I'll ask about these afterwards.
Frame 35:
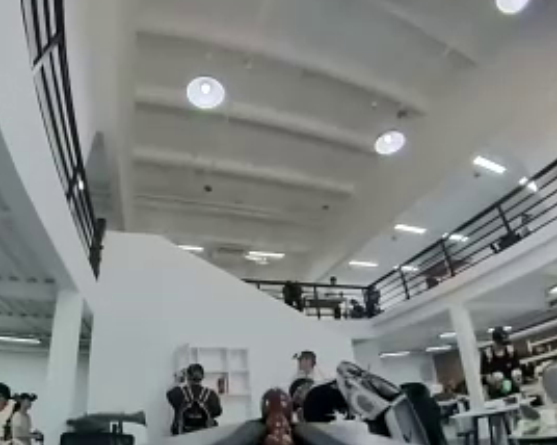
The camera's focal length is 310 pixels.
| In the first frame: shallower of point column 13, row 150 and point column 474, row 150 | point column 13, row 150 |
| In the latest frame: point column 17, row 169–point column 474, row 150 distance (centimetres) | 717 |
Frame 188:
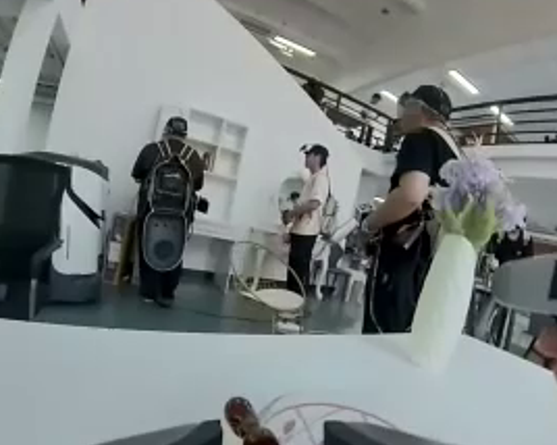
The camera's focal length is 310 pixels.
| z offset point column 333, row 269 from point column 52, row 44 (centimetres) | 175 |
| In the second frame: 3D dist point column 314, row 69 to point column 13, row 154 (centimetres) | 991 |
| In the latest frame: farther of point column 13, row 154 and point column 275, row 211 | point column 275, row 211 |
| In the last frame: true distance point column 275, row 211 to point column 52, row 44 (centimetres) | 341 |
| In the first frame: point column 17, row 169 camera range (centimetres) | 159 |
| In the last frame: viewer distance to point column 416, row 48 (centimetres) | 699 |
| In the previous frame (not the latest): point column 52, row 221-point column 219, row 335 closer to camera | point column 52, row 221 |
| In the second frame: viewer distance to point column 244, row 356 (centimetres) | 39 |
